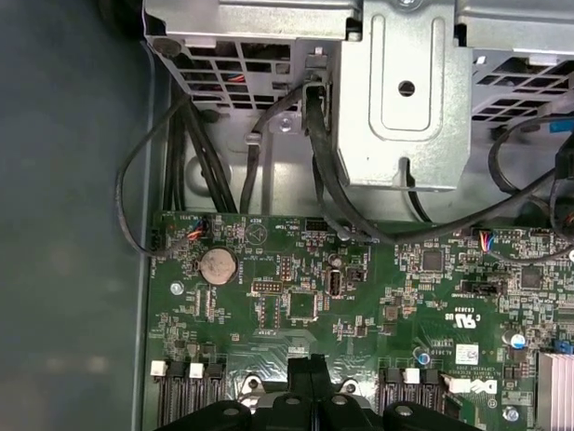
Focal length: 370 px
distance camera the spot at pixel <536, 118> The spot at pixel <536, 118> sits 0.202 metres from the camera.
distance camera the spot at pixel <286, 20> The spot at pixel <286, 20> sits 0.135 metres from the camera.
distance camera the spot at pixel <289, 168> The spot at pixel <289, 168> sits 0.228 metres from the camera.
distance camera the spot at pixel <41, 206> The spot at pixel <41, 206> sits 0.118 metres from the camera.
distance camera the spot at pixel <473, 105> The spot at pixel <473, 105> sits 0.195 metres from the camera.
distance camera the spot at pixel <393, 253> The spot at pixel <393, 253> sits 0.212 metres from the camera.
